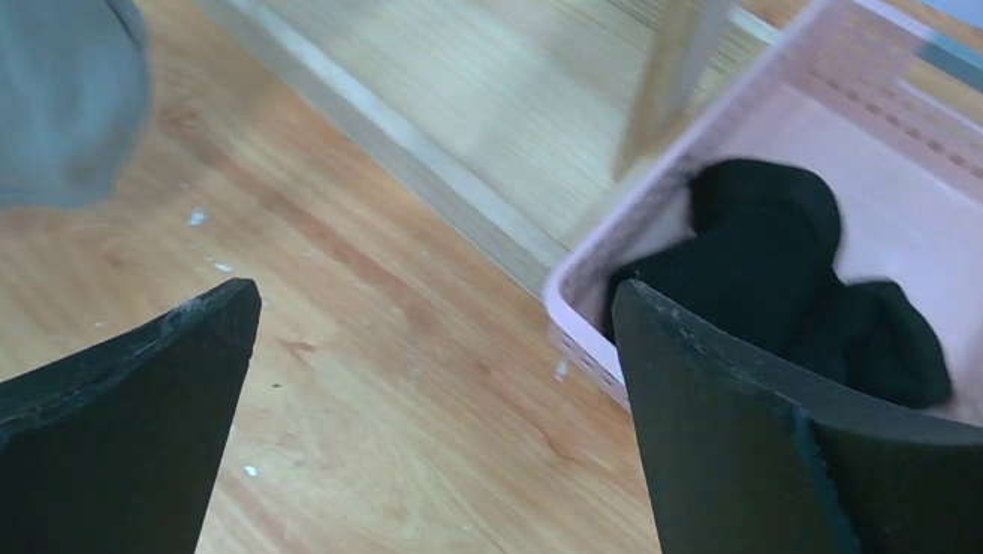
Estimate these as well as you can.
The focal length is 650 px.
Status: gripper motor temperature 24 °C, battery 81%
Input: Is the spot near column 790, row 268 on the left or right of the gripper as seen in the photo? Answer in JSON.
Output: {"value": "right"}
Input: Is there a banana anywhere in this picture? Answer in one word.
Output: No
Input: How much more must the gripper move forward for its fingers to be level with the spot near column 790, row 268 (centimeters)? Answer in JSON.
Output: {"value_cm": 11.1}
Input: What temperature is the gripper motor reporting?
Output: 24 °C
Input: How far forward of the tool tip is the pink basket near column 970, row 111, along the tool axis (centimeters)? Answer in JSON.
Output: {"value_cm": 21.7}
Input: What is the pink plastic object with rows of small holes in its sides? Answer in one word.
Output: Basket
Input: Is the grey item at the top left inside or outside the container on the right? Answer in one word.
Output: Outside
